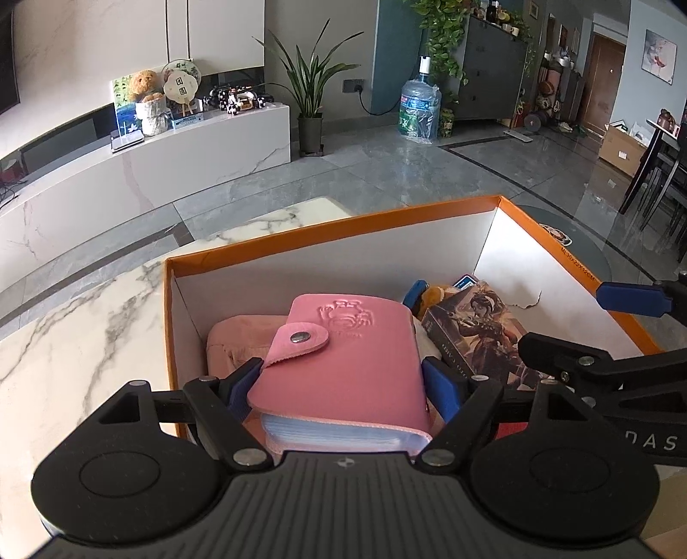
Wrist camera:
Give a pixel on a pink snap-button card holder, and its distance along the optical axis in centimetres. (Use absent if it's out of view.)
(348, 366), 13.0 centimeters
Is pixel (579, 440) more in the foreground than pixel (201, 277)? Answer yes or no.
yes
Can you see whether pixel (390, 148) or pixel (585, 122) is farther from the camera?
pixel (585, 122)
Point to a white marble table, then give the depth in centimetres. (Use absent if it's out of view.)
(86, 344), 25.5 centimeters
